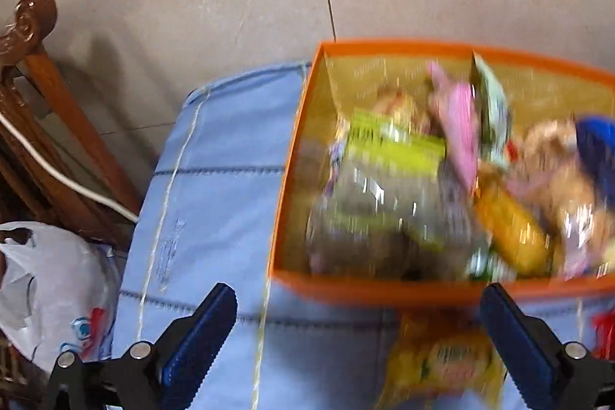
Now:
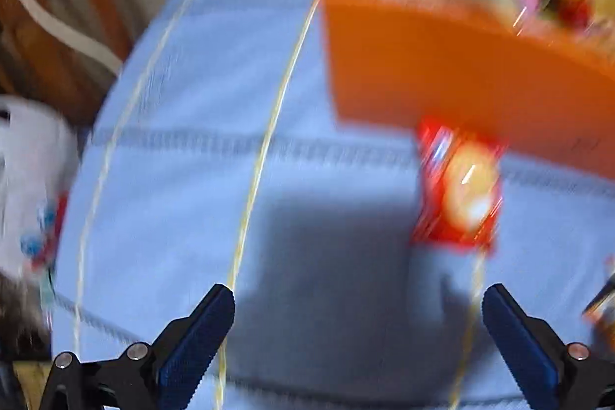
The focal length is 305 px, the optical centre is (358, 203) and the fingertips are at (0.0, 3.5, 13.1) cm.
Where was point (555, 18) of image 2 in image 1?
[492, 176]
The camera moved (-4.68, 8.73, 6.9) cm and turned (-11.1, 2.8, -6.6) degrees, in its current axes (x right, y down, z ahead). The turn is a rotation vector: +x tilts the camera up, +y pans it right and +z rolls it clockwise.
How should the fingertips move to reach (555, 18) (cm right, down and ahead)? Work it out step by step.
Match in image 1: (492, 176)
Lens distortion: too large to triangulate
Depth by eye ≈ 15.7 cm
Right of the camera ≈ 14.4 cm
Down from the camera ≈ -13.5 cm
Offset = (right, down, depth) - fingertips = (14.4, -13.5, 15.7) - (0.0, 3.5, 13.1) = (14.4, -17.0, 2.6) cm
Between the fingers? no
